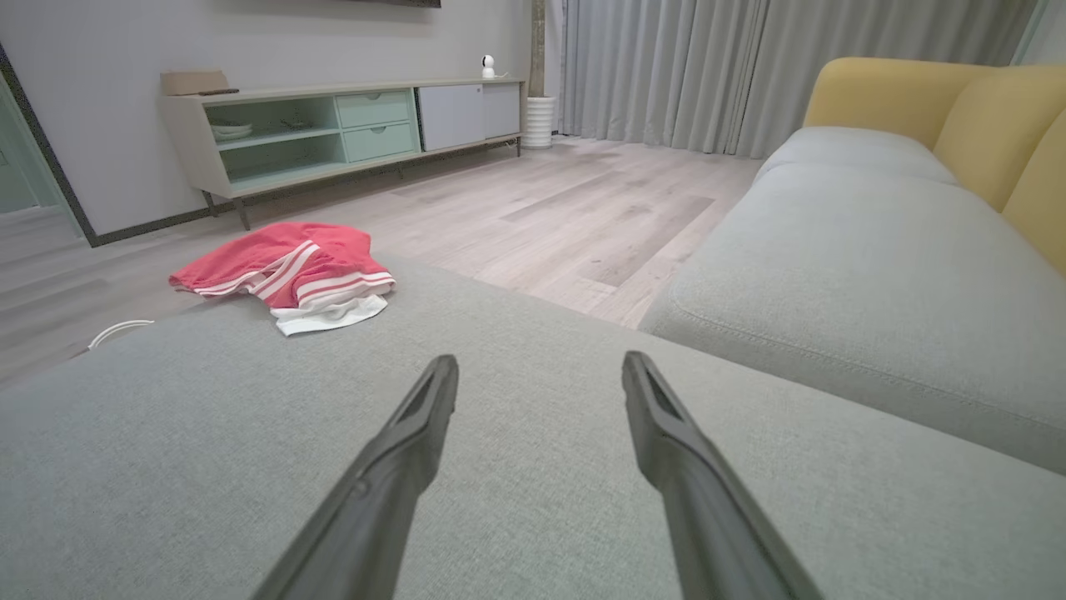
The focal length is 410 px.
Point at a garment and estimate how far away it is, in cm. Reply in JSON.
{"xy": [297, 263], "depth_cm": 41.3}
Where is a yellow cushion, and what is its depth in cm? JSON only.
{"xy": [975, 127], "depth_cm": 137.9}
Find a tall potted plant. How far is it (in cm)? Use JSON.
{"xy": [538, 102], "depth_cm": 307.0}
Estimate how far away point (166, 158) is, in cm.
167.8
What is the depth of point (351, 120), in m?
1.905
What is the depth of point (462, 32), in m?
2.645
